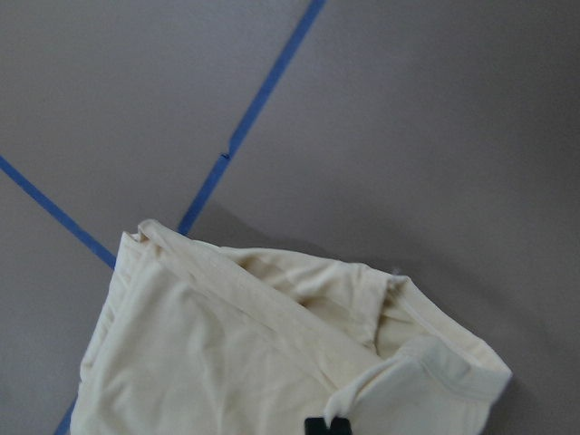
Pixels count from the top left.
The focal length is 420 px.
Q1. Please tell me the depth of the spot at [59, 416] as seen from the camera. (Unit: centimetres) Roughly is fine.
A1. 35 cm.

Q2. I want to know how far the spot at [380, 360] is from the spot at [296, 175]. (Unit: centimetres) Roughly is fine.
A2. 13 cm.

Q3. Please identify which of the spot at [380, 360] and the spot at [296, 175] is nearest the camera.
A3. The spot at [380, 360].

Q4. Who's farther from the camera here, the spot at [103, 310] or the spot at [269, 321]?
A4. The spot at [103, 310].

